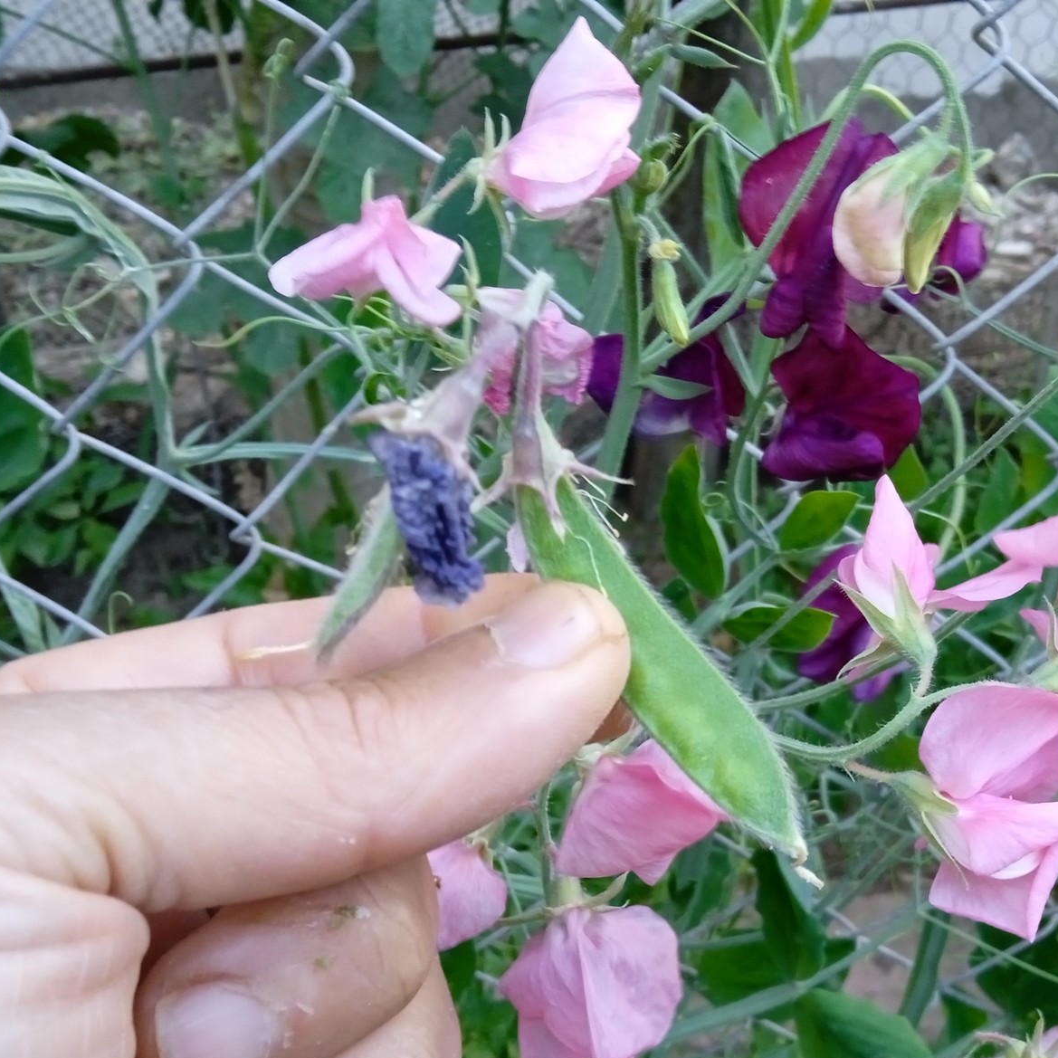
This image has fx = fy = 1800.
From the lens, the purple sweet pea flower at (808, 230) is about 27cm away.
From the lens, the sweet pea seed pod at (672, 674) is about 23cm away.
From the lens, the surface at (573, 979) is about 28cm away.
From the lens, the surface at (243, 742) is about 23cm away.
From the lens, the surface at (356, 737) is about 23cm away.
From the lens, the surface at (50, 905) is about 23cm away.
